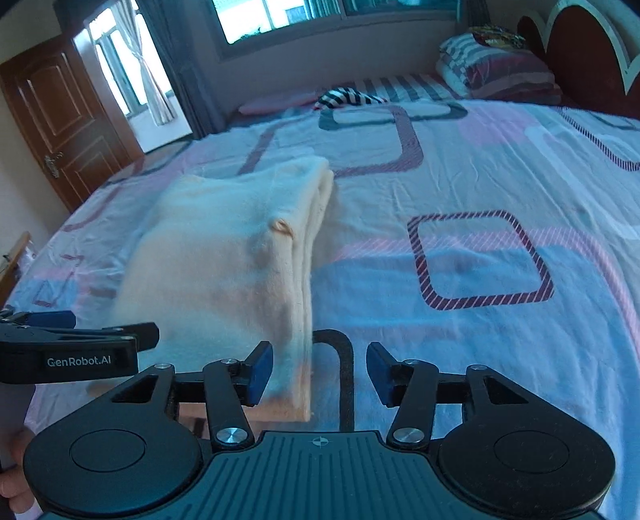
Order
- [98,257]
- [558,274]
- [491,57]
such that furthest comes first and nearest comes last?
[491,57] > [98,257] > [558,274]

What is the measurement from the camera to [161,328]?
0.200m

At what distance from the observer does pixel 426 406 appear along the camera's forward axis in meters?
0.065

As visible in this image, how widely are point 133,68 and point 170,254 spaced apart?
171.76 inches

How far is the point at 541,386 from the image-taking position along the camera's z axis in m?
0.129

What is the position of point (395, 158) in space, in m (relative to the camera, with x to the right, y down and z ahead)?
(0.091, -0.124, 0.345)

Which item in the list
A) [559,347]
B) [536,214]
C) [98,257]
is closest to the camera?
[559,347]

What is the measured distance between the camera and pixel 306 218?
0.771 ft

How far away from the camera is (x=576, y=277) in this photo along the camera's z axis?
0.167 m

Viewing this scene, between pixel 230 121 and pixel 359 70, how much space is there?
2.924 feet

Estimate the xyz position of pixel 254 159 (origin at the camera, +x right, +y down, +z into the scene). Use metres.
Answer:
(-0.100, -0.155, 0.436)

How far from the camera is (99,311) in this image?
0.269m

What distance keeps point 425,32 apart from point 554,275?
1954mm

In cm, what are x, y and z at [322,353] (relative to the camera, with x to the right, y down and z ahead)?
(0.2, 6.0, 18.8)

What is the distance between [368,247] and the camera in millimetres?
246

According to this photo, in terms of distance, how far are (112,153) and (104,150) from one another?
9.4 cm

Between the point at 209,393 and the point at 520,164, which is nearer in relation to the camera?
the point at 209,393

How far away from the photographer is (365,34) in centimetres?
147.3

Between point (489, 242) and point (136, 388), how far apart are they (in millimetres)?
248

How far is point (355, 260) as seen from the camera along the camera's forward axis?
0.239 metres

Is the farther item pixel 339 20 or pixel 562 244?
pixel 339 20

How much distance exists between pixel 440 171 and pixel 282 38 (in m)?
1.845
